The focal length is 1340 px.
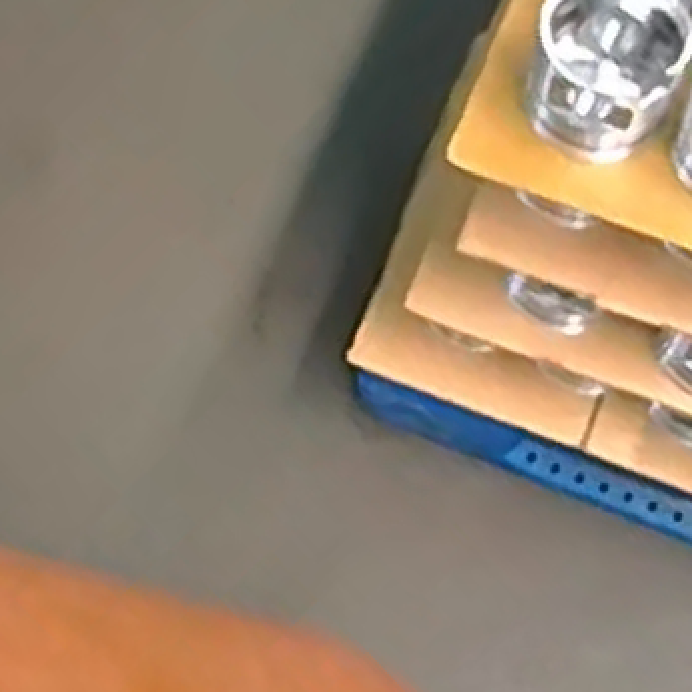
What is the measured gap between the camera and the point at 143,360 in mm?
1539

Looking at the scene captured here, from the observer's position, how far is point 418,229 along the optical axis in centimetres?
130.9

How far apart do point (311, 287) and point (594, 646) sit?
506 millimetres

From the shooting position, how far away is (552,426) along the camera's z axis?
1330 millimetres

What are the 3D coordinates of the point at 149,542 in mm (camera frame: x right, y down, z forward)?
(-214, 214, 1449)

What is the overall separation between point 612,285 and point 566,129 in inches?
6.15

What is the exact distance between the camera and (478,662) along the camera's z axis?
143.5 centimetres

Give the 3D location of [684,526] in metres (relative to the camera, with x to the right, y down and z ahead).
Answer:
(0.361, 0.192, 1.415)

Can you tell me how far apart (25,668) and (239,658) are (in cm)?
24.4

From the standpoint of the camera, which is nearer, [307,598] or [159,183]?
[307,598]

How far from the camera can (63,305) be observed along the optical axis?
61.40 inches

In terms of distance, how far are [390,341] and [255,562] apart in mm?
286

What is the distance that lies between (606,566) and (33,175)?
0.813 metres

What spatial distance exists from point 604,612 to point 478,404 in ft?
0.936

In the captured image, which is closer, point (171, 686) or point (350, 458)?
point (171, 686)

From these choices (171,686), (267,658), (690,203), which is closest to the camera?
(171,686)

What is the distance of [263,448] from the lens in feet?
4.801

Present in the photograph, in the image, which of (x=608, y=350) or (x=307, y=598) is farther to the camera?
(x=307, y=598)

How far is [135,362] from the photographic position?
5.051 feet

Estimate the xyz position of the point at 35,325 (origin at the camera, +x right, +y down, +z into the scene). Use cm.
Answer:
(-35.7, -2.2, 155.2)

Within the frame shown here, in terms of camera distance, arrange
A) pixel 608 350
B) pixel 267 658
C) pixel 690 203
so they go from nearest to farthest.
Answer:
pixel 267 658, pixel 690 203, pixel 608 350

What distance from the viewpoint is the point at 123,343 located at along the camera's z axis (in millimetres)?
1540

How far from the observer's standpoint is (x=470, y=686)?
143.2 centimetres
